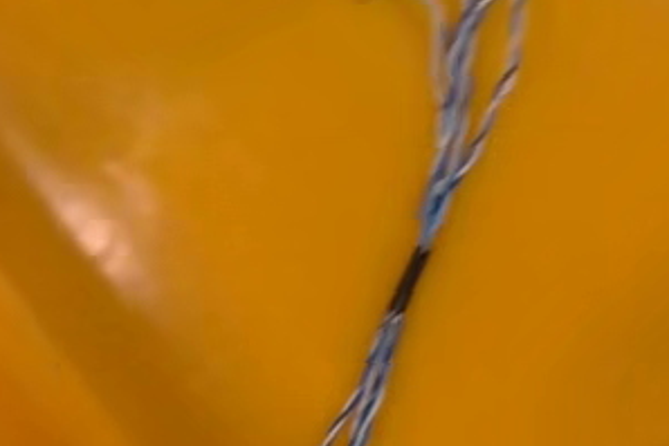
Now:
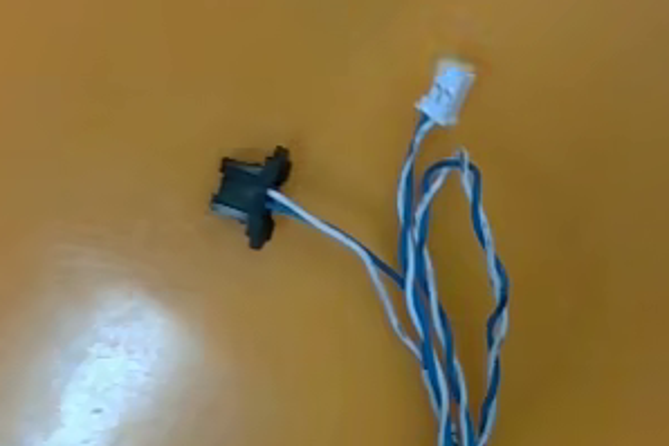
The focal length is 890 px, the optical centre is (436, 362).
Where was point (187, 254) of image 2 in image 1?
out of view
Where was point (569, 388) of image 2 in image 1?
[527, 159]
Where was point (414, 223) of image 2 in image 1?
[473, 12]
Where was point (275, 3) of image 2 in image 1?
out of view
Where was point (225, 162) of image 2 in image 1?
out of view
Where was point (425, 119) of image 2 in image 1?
out of view
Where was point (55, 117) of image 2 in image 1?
out of view
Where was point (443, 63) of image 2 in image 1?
out of view
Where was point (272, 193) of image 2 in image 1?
out of view
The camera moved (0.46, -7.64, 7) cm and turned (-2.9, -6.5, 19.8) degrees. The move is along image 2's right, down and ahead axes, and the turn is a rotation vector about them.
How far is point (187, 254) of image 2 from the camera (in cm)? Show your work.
Same point in image 1: out of view, so can't triangulate
Depth by eye: about 14.2 cm
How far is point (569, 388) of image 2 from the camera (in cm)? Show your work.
Same point in image 1: (527, 159)
Lens distortion: small
Corrected for the turn = (527, 159) rotated by (2.9, 6.5, -19.8) degrees = (546, 72)
Shift in y = 72 - 388 = -316 px
Pixels from centre = 72 - 362 = -290 px
Depth = (focal length * move down - pixels from centre * move ahead) / shift = (890 * (-7.64) - (-290) * 7) / (-316) = (-6799.6 - (-2030)) / (-316) = -4769.6 / (-316) = 15.1 cm
